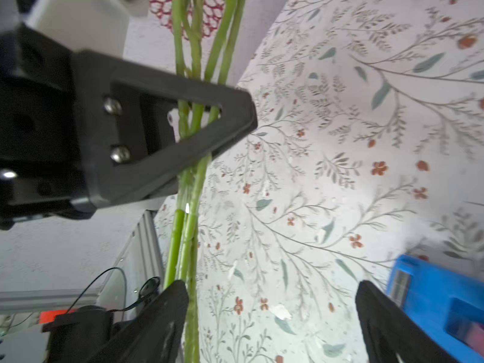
**Question:** How far do I shift left or right to line up with the tape dispenser located at x=474, y=298? Answer in mm.
**Answer:** 130 mm to the right.

**Question:** What forward distance along the gripper's axis separates the fingertips from the tape dispenser located at x=474, y=298? Answer in mm.
**Answer:** 23 mm.

